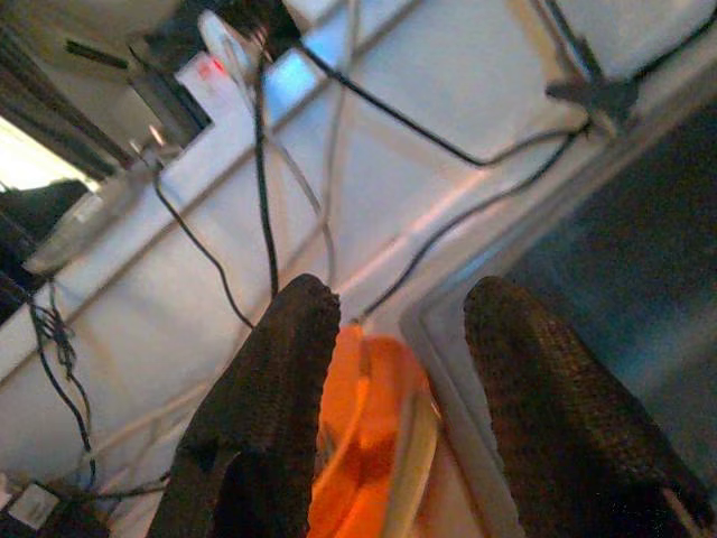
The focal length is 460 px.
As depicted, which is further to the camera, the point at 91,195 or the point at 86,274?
the point at 86,274

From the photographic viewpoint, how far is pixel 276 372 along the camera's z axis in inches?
2.78

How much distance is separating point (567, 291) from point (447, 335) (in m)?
0.117

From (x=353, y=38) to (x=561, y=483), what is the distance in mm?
390

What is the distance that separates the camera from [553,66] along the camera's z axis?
0.402 metres

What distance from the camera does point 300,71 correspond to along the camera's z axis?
380 millimetres

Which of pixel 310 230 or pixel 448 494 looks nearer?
pixel 448 494

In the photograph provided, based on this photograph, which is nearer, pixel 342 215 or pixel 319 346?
pixel 319 346

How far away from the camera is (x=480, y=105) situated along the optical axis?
0.423 meters

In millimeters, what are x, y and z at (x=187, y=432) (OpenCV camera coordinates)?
(-26, 24, 66)

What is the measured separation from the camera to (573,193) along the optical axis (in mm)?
377

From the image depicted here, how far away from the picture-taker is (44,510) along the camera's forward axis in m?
0.459

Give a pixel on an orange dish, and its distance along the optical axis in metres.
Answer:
(376, 450), 0.266 metres

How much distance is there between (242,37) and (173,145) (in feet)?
0.423

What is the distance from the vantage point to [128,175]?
0.376 meters

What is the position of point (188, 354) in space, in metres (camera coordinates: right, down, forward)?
(-0.183, 0.087, 0.472)

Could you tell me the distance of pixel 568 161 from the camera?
416 millimetres

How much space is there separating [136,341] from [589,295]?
0.438m
